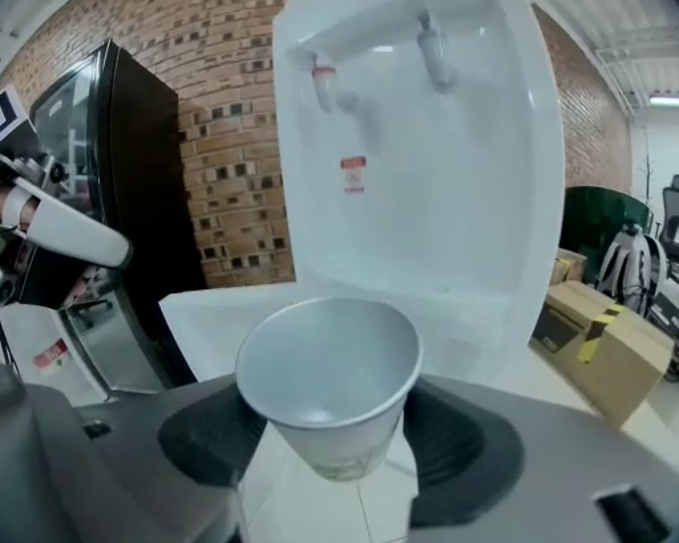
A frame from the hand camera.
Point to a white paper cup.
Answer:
(x=328, y=377)
